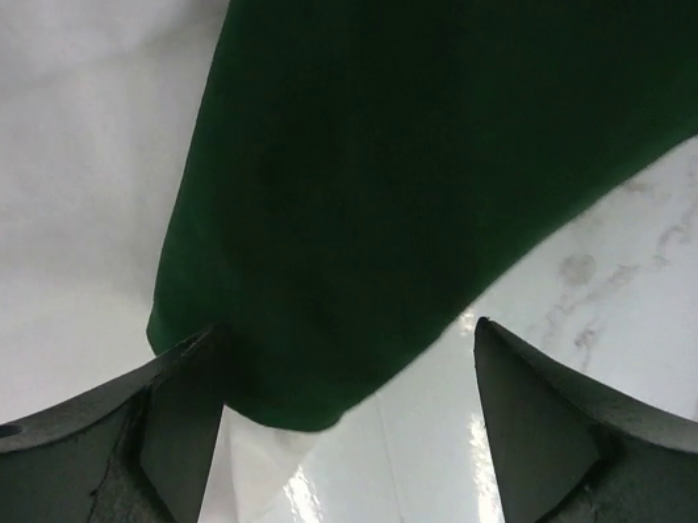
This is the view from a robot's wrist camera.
Query: Please tell me whether the dark green t-shirt near <427, 150> or the glossy marble table near <664, 297> is farther from the camera.
A: the glossy marble table
B: the dark green t-shirt
Result: A
Query: From where this photo was taken, how far away is the cream-white t-shirt near <46, 192>?
A: 16.7 centimeters
B: 65.3 centimeters
C: 33.0 centimeters
Result: A
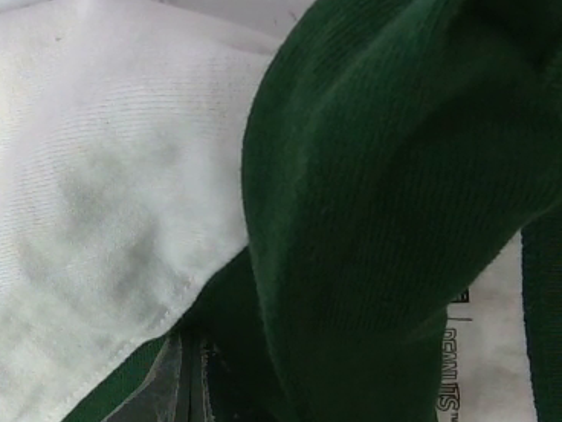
Query: Please tell me whether the surface at <197, 245> or the surface at <461, 152> is farther from the camera.
A: the surface at <461, 152>
B: the surface at <197, 245>
Result: B
Query: From where this photo was taken, how far away is the surface at <345, 260>?
A: 6.8 centimeters
B: 18.0 centimeters
C: 11.0 centimeters
D: 29.3 centimeters
Result: C
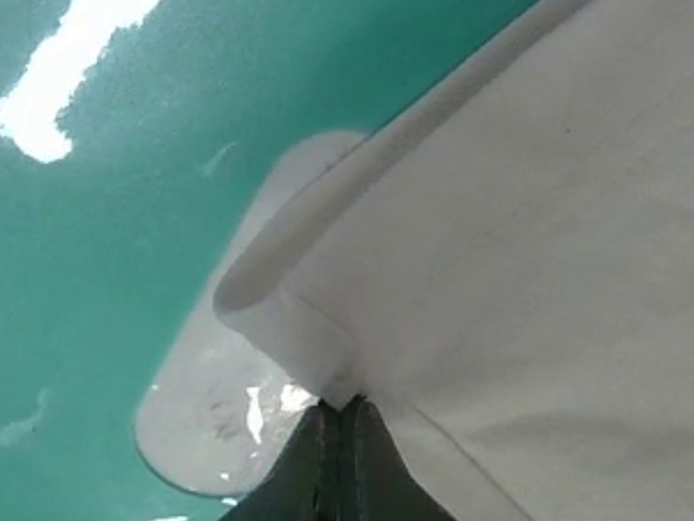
Query: From where this photo was taken, how far away is the surface at <455, 197>?
A: 8.8 centimeters
B: 15.2 centimeters
Result: B
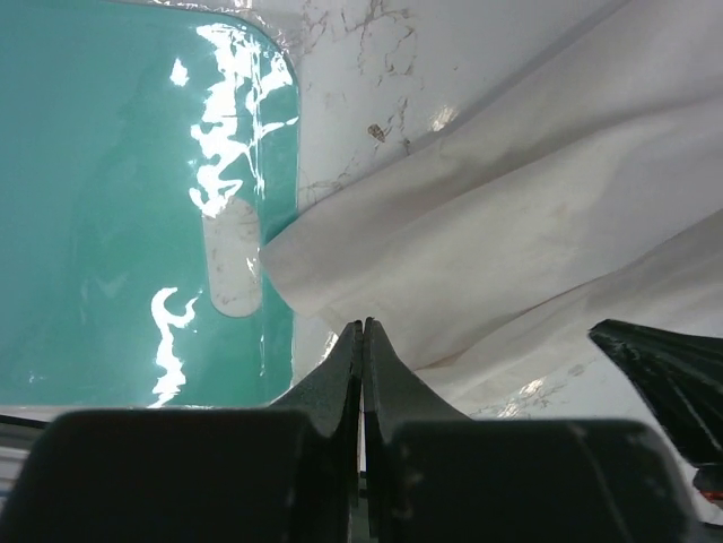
Query: From where this photo was taken, how far away is the surface at <558, 356>?
A: 31.3 centimeters
B: 21.9 centimeters
C: 15.3 centimeters
Result: A
